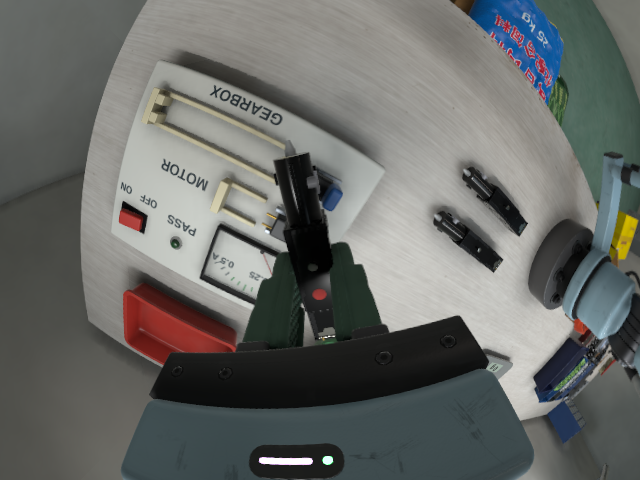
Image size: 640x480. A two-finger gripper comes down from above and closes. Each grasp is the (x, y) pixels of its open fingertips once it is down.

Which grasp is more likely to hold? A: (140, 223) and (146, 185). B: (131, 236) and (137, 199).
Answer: B

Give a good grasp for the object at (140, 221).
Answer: [[130, 232], [134, 201]]

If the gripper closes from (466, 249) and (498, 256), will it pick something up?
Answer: No

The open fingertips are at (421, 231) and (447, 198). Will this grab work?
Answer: No

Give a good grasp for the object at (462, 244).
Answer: [[456, 254], [477, 225]]

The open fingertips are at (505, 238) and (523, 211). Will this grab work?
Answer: No

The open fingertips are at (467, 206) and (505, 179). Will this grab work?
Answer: Yes

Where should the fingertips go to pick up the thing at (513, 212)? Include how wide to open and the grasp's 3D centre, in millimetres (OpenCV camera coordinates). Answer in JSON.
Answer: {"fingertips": [[484, 216], [503, 186]], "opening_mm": 46, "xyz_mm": [210, -47, 241]}

